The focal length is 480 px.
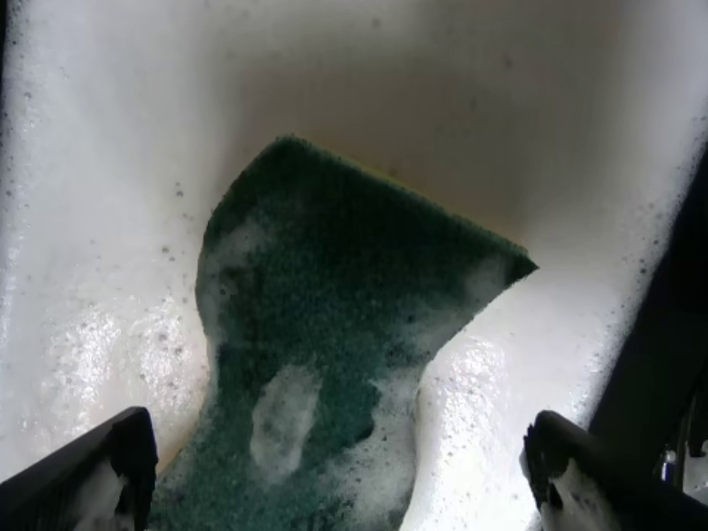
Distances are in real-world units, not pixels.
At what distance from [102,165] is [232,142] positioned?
3.7 cm

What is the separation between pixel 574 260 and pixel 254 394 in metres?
0.092

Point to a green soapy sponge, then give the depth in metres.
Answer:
(325, 353), 0.109 metres

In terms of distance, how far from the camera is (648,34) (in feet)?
0.390

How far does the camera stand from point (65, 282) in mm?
138

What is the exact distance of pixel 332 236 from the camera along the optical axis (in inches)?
3.98

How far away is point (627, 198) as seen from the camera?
0.129m

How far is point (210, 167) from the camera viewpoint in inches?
5.08

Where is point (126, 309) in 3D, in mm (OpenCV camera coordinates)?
(-67, 13, 139)

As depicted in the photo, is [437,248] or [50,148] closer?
[437,248]

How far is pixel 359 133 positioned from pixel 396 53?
22 millimetres

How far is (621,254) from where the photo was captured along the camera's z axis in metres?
0.132

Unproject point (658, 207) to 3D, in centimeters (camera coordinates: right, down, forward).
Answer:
(8.1, -1.6, 12.9)

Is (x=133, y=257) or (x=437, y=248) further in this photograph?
(x=133, y=257)

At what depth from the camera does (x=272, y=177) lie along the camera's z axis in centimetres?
10.1

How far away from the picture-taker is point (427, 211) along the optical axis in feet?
0.330

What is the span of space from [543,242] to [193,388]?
4.34 inches
